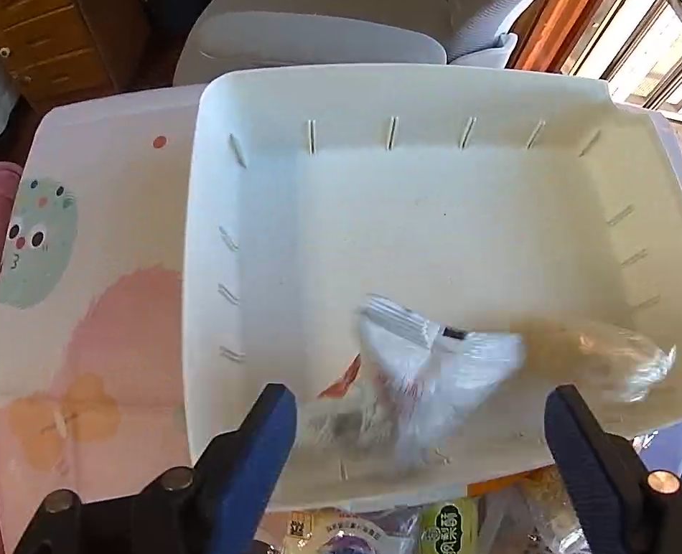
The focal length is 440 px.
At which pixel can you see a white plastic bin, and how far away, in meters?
(246,253), 0.304 meters

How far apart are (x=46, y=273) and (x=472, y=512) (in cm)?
35.8

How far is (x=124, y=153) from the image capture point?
33.5cm

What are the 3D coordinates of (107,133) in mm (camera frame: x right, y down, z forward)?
(-214, -126, 343)

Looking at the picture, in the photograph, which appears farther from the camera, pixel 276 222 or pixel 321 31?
pixel 321 31

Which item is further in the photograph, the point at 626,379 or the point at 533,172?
the point at 533,172

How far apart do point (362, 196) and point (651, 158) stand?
220 millimetres

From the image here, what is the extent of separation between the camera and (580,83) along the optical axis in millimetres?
264

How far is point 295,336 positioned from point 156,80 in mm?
1247

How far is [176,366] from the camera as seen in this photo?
0.927 feet

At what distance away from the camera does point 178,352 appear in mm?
285

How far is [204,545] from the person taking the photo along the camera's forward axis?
68 mm

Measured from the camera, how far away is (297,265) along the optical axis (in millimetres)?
303

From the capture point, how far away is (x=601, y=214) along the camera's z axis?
12.62 inches

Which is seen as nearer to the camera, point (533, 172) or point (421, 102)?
point (421, 102)

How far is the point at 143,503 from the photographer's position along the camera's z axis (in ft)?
0.238

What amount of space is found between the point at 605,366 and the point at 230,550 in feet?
0.677

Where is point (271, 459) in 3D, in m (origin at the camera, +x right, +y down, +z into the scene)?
(-0.018, 0.043, 0.099)

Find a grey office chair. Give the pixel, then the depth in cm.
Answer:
[418,2], 66.7 cm

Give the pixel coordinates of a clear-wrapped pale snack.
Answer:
(598, 354)
